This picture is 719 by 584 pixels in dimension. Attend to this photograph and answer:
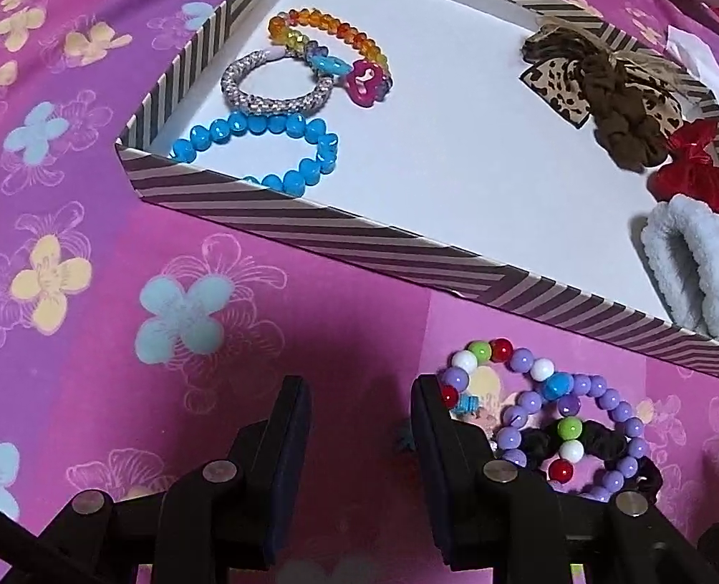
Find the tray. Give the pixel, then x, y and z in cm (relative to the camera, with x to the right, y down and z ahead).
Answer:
(434, 260), at (2.6, -1.1, 15.1)

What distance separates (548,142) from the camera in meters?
0.219

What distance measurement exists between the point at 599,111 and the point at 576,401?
0.183 m

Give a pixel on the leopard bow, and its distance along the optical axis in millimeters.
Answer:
[598,89], 225 millimeters

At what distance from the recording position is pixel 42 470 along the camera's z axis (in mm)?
124

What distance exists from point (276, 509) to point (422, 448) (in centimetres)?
3.9

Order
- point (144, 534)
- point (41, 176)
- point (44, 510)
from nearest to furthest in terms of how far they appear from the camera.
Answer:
point (144, 534) < point (44, 510) < point (41, 176)

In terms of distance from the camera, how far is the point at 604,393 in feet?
0.544

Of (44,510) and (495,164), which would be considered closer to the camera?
(44,510)

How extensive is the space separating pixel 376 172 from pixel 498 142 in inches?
2.84

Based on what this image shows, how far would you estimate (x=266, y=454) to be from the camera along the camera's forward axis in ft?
0.280

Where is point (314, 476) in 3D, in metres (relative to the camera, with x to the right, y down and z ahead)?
(-0.016, 0.064, 0.144)

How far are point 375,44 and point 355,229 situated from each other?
5.32 inches

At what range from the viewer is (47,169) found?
0.166 meters

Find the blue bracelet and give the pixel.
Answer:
(256,144)

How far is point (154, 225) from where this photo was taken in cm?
16.6

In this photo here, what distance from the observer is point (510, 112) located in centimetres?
22.3

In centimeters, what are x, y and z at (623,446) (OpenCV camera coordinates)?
(11.0, 6.6, 15.3)

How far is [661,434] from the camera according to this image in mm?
170

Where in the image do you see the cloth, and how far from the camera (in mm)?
(3, 239), 151 mm

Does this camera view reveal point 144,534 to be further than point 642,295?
No
